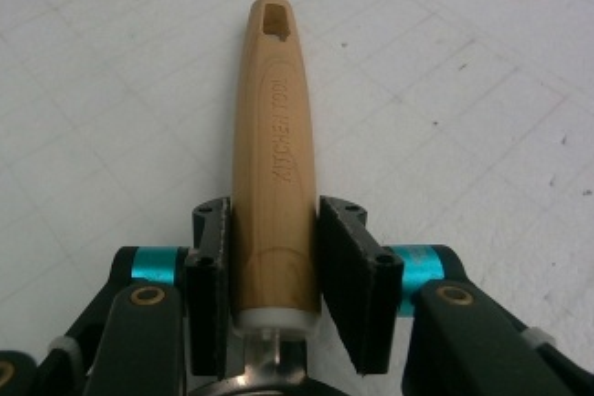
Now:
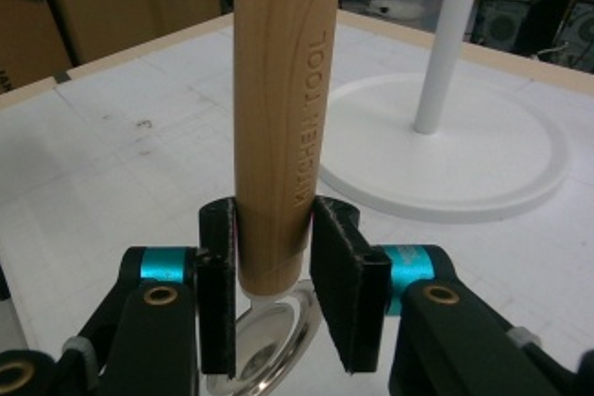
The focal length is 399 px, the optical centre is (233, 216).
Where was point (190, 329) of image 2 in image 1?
on the gripper
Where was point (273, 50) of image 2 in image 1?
moved
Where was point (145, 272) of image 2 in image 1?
on the gripper
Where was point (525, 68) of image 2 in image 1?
out of view
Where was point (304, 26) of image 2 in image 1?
moved
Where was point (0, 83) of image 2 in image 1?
out of view
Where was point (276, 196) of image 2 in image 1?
moved
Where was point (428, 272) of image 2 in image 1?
on the gripper
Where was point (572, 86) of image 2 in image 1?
out of view
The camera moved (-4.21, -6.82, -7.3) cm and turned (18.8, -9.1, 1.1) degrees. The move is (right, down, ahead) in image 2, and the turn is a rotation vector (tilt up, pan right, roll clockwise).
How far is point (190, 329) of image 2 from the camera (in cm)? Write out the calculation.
In image 1: it moves with the camera, so can't triangulate
Depth ≈ 5.8 cm
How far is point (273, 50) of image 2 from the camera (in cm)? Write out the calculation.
In image 1: it moved, so can't triangulate
Depth ≈ 7.7 cm
